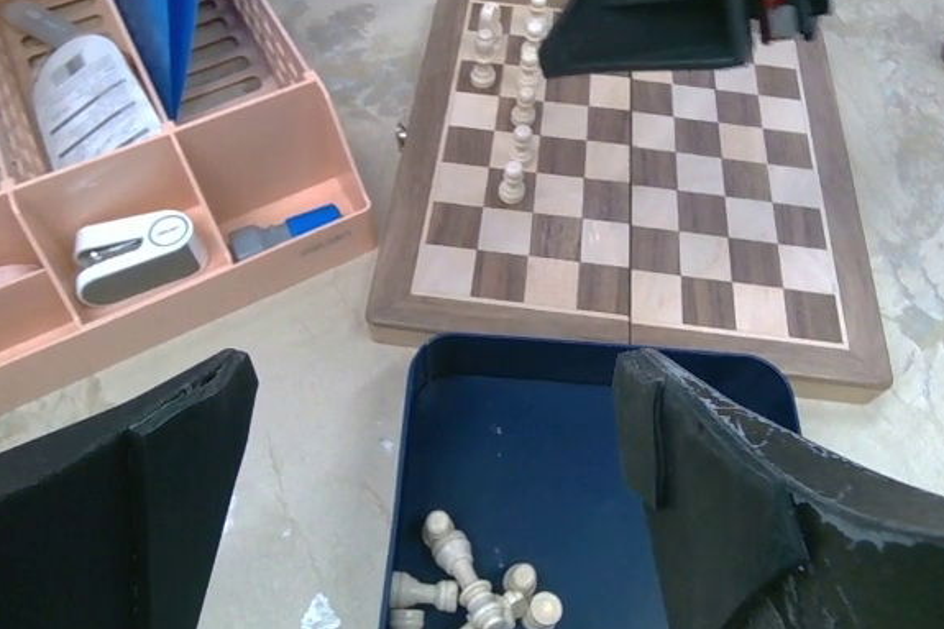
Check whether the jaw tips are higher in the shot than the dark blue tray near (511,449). Yes
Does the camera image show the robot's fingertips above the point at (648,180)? No
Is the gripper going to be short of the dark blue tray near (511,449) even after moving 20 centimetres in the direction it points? No
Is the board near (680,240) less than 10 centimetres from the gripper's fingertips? No
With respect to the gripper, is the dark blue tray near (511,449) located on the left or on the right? right
